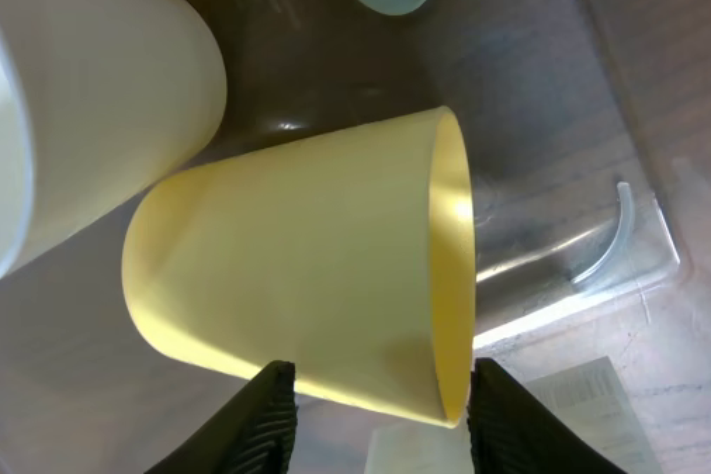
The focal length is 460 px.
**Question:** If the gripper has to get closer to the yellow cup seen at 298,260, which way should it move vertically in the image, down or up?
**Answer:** up

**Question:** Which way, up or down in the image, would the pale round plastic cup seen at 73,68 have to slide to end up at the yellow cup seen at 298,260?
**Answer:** down

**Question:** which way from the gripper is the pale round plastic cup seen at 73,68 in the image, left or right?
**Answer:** left

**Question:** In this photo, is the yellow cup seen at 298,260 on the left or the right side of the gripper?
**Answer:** left

